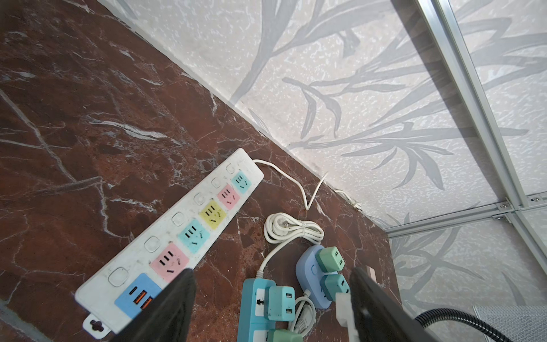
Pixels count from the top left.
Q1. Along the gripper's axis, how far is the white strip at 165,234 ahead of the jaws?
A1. About 13.2 cm

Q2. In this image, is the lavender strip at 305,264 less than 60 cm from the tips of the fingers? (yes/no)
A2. Yes

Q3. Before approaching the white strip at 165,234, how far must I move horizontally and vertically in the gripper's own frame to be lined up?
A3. Left: 14.0 cm and down: 9.7 cm

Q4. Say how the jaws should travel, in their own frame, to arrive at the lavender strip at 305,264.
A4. Right: 7.1 cm, down: 25.4 cm and forward: 21.3 cm

